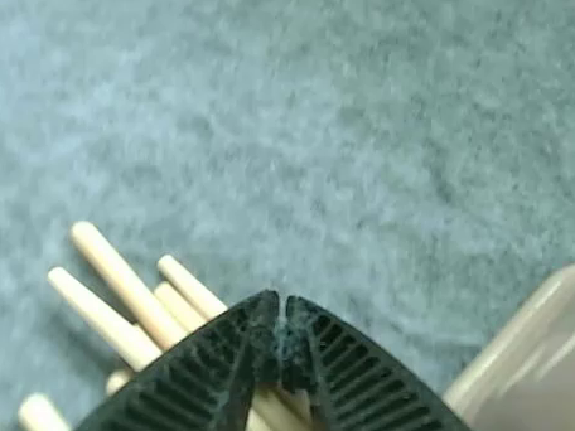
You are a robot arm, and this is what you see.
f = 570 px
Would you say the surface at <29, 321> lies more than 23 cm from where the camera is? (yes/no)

No.

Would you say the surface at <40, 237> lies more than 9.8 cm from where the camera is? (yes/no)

Yes.

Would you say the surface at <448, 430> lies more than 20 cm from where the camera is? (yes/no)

No.

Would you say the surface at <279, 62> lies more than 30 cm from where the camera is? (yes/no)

No.

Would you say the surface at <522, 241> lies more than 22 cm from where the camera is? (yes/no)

No.

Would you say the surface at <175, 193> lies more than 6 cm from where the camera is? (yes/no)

Yes.

